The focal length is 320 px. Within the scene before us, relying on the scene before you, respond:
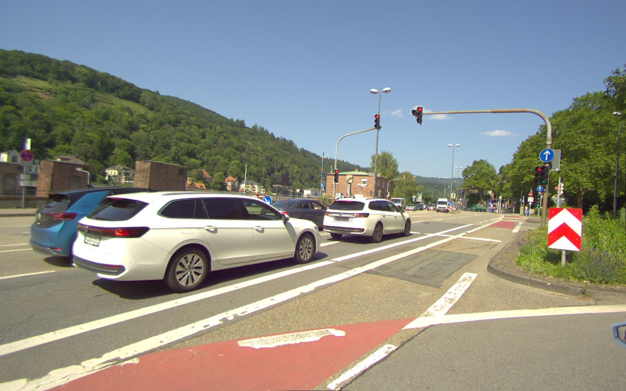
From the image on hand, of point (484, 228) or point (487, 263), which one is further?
point (484, 228)

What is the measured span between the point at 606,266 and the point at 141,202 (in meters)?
7.68

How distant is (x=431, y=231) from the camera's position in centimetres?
1418

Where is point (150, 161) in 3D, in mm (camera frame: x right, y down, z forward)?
(-39773, -8431, 77230)

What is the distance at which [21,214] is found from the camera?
15.9 metres

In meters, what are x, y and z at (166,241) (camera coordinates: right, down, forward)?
(-2.11, 0.60, 4.56)

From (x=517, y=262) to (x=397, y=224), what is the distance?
5910 millimetres

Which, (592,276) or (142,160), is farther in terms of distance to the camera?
(142,160)

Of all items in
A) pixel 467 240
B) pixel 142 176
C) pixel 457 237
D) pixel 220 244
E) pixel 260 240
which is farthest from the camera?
pixel 142 176

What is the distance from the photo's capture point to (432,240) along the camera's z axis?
11.3 metres

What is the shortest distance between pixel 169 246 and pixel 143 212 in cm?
56

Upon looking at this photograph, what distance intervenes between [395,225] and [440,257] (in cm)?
438

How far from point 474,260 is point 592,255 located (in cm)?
229

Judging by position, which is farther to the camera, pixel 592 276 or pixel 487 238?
pixel 487 238

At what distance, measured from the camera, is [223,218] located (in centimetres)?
545

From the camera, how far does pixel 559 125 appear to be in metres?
61.3

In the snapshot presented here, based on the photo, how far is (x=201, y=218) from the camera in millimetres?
5125

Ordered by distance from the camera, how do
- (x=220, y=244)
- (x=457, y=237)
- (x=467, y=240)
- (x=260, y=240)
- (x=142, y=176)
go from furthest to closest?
(x=142, y=176) → (x=457, y=237) → (x=467, y=240) → (x=260, y=240) → (x=220, y=244)

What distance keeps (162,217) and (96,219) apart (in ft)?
2.92

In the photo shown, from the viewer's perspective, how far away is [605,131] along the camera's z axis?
57.2 metres

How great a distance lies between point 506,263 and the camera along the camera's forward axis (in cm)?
665

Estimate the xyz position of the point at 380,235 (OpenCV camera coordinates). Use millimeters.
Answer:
(2521, 1397, 12477)

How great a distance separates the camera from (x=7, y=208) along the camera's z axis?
54.5 ft
